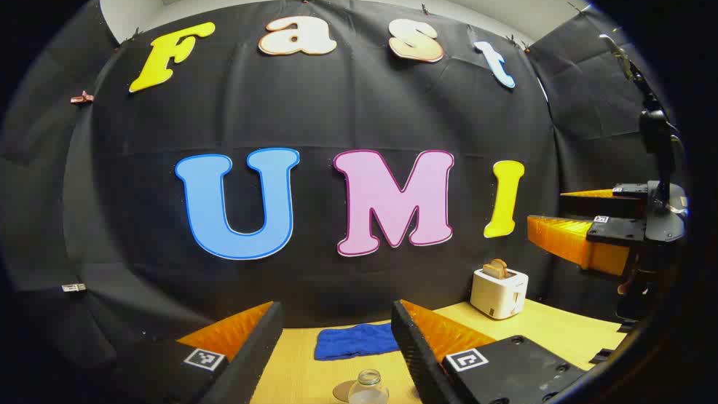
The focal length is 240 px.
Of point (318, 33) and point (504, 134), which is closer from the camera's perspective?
point (318, 33)

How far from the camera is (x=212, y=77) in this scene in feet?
1.59

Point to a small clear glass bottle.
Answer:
(368,398)

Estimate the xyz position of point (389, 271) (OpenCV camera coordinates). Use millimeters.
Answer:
(91, 227, 648)

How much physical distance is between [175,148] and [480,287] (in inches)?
42.68

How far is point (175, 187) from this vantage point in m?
0.48

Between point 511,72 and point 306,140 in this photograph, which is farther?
point 511,72

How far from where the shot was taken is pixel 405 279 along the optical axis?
666 mm

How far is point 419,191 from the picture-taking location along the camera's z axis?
63.4cm

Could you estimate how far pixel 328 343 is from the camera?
0.55 m

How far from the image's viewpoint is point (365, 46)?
569 millimetres

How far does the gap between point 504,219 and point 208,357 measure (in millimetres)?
889

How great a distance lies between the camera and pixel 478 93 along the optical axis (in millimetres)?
657

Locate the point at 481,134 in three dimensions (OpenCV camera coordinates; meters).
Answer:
(0.408, -0.247, 0.671)

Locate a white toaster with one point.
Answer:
(498, 290)

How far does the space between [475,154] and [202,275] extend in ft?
3.03

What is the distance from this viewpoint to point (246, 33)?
1.602 ft

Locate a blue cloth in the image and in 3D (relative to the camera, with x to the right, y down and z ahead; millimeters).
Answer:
[354,341], at (-1, 442, 554)

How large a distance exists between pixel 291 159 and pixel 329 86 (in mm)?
246
